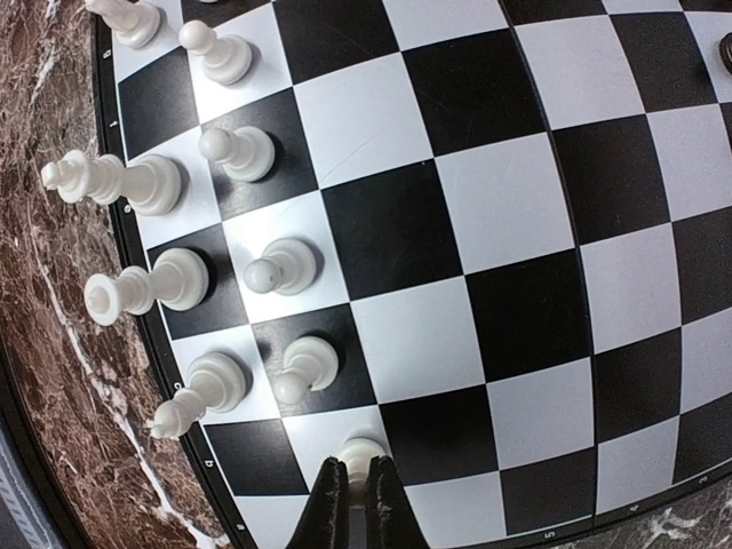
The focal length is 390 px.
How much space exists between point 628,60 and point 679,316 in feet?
0.250

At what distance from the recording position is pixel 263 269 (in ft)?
0.282

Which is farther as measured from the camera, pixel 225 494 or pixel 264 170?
pixel 225 494

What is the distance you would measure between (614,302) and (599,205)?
0.027m

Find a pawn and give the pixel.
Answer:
(363, 454)

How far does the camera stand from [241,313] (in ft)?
0.373

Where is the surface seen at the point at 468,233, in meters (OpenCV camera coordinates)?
(0.029, -0.011, 0.098)

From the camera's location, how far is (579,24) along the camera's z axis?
0.272 feet

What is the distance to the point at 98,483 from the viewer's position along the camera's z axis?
167 millimetres

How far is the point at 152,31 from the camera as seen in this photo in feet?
0.344

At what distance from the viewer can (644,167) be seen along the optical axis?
0.086m

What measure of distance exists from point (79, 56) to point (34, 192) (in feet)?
0.229

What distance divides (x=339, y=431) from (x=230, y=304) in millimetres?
51

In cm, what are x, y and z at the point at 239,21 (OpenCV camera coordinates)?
(-3.6, -7.9, 10.1)

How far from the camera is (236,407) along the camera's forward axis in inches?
4.69

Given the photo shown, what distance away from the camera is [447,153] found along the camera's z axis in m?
0.096

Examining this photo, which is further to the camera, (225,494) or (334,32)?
(225,494)
